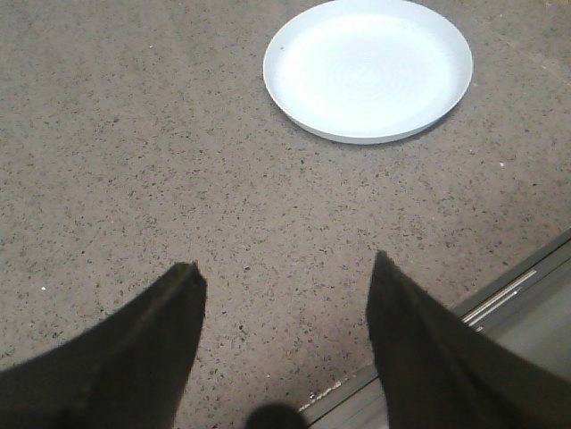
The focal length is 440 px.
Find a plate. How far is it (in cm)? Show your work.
Position in the image: (368, 70)
Edges: (263, 72), (472, 72)
Span in pixels = 472 - 263 = 209 px
Actual span ~ 18.1 cm
Distance from the camera = focal length * actual span / span in pixels = 440 * 18.1 / 209 = 38.1 cm
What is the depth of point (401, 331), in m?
0.099
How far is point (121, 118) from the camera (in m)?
0.409
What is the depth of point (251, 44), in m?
0.450
